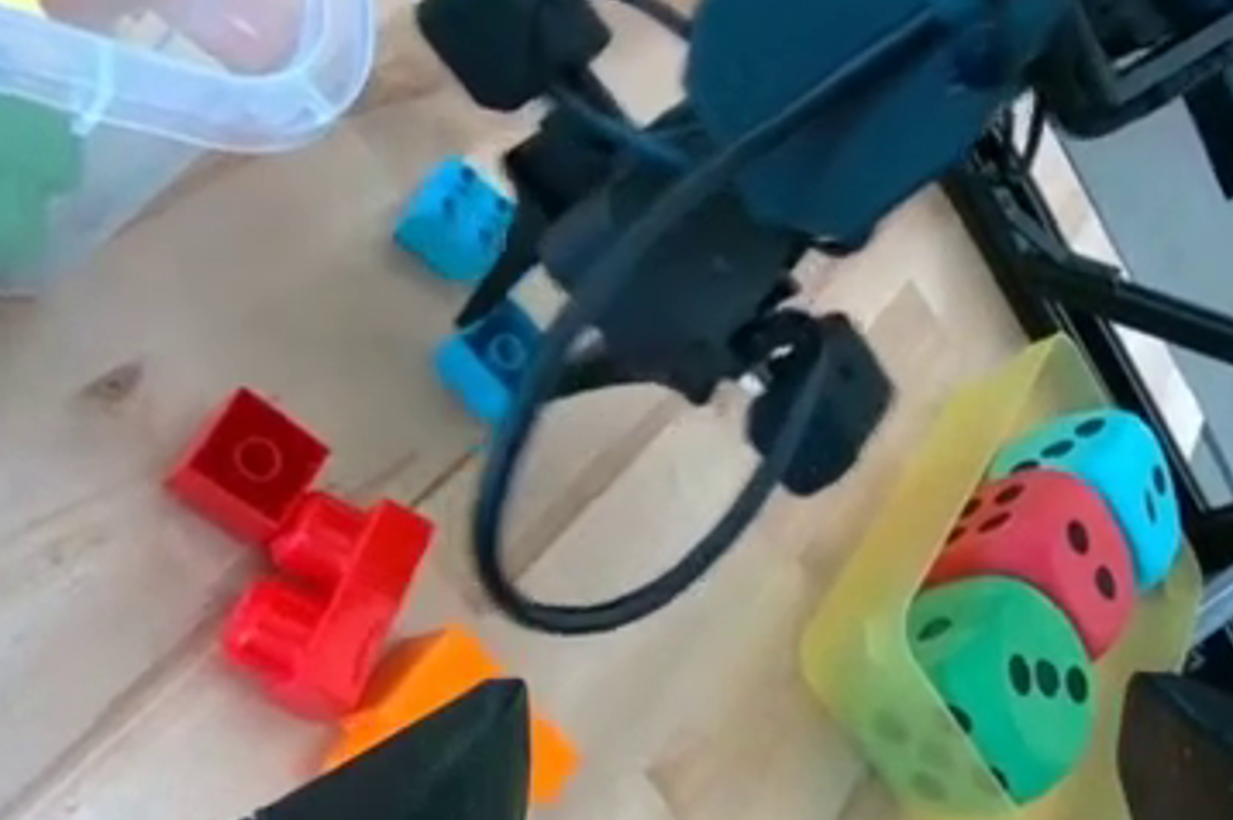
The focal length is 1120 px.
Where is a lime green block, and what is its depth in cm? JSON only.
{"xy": [997, 649], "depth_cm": 47.1}
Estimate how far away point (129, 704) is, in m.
0.304
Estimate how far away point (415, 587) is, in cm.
37.3
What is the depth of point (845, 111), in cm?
23.5
